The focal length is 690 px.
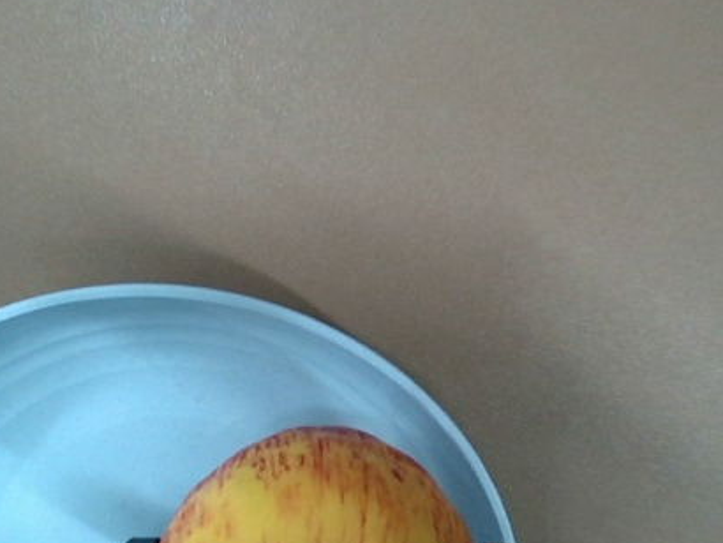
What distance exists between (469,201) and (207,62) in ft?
0.259

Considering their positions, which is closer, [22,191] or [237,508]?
[237,508]

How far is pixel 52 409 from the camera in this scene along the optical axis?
186 millimetres

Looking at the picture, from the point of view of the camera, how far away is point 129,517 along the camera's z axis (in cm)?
19.3

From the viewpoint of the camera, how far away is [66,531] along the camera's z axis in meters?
0.192

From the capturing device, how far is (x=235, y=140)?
186mm

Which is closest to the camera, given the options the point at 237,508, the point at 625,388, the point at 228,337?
the point at 237,508

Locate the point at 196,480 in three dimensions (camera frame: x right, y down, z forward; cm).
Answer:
(-4.8, 6.1, 19.4)

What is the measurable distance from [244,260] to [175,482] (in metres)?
0.067

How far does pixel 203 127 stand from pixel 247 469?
0.302 feet

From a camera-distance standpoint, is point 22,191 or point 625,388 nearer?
point 22,191

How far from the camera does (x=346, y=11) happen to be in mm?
184

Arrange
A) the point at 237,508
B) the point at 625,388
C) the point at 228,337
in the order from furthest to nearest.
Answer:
the point at 625,388 → the point at 228,337 → the point at 237,508

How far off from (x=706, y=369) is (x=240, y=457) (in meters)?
0.144

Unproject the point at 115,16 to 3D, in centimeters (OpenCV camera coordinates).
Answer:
(-6.3, -6.4, 18.0)

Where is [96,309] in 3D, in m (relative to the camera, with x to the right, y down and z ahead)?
(-0.067, 0.010, 0.172)

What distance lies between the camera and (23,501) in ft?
0.622

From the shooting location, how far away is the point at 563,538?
0.687ft

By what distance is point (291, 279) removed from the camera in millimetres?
192

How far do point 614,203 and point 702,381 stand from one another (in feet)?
0.206

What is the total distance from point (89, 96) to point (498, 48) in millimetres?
108

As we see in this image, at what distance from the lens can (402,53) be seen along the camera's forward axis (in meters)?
0.187

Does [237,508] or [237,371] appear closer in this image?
[237,508]
